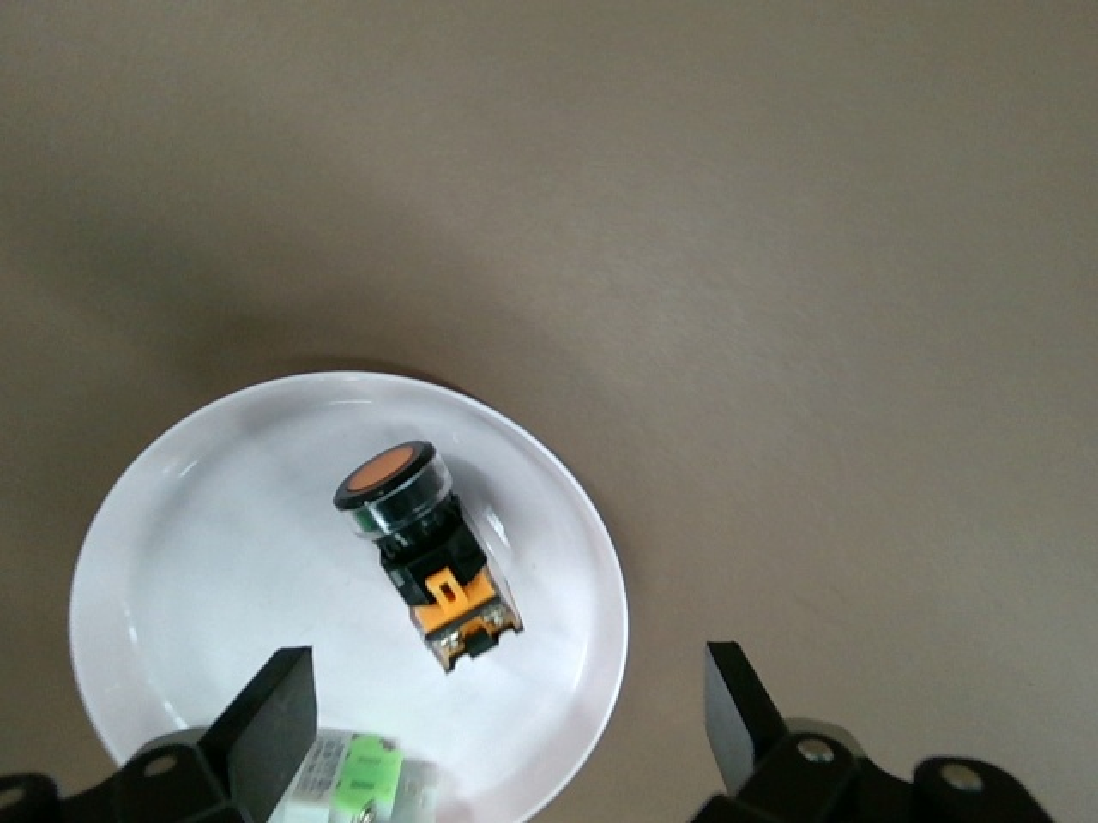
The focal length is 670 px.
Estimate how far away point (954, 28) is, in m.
0.22
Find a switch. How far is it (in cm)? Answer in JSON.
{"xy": [419, 549], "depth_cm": 20.1}
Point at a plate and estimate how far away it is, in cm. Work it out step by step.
Position in the image: (206, 549)
Edges: (86, 537), (627, 637)
Size in pixels = √((627 − 86)² + (637 − 537)²) = 550 px
Actual size ≈ 18.1 cm
Depth = focal length × actual size / size in pixels = 670 × 18.1 / 550 = 22.0 cm
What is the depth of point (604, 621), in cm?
23.7
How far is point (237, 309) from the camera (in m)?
0.22
